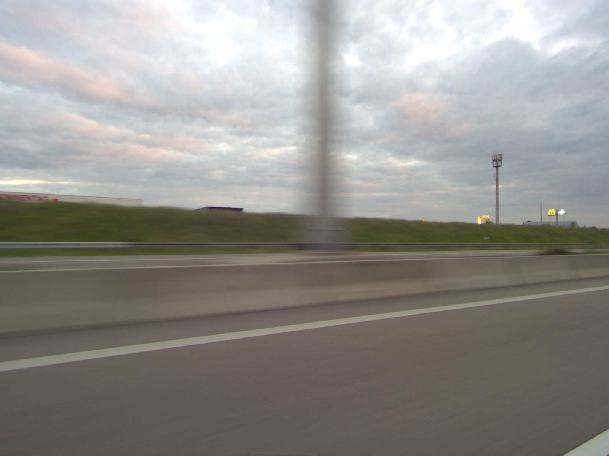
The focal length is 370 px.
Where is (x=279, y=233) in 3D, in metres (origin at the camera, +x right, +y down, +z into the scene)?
(-2.23, 0.50, 33.71)

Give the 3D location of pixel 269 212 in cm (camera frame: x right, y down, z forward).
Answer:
(-339, -142, 3607)

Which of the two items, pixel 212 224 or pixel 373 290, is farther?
pixel 212 224

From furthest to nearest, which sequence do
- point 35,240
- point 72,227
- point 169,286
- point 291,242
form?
1. point 291,242
2. point 72,227
3. point 35,240
4. point 169,286

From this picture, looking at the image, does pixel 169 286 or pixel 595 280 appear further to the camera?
pixel 595 280

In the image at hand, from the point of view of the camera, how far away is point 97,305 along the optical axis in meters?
5.29

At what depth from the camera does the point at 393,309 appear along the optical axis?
7.46m

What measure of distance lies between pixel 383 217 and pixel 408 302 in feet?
129

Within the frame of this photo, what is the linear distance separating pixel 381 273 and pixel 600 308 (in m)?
4.67

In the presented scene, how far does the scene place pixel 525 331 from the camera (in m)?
6.21

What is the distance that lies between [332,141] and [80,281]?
602 centimetres

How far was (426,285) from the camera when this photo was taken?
918cm

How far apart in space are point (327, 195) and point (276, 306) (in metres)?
3.06

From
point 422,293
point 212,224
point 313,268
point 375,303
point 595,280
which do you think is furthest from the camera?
point 212,224

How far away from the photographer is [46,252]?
21.8 meters

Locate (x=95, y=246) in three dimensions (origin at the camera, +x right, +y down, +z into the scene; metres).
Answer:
(-11.99, 1.03, 20.82)

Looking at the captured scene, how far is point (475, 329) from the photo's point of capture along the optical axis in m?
6.18

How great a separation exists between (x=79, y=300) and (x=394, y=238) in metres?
39.0

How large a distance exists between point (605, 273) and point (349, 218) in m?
30.9

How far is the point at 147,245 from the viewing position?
882 inches

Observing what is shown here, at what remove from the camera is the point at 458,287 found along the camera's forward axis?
9.79m

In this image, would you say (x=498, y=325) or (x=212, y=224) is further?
(x=212, y=224)

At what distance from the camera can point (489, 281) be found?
419 inches
